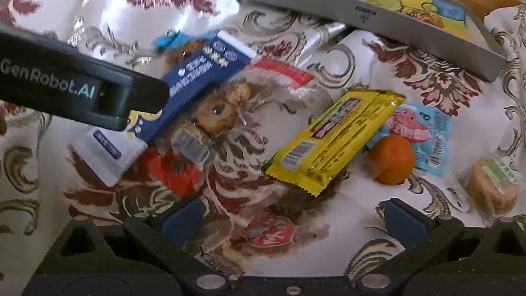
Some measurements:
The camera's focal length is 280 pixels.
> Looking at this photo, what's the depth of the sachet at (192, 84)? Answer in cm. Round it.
21
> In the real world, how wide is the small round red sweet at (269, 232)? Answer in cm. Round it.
3
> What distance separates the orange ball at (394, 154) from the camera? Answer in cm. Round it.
19
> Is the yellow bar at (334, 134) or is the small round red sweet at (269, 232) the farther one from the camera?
yellow bar
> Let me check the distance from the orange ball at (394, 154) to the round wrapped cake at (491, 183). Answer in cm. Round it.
9
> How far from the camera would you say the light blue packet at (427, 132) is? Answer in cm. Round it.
23
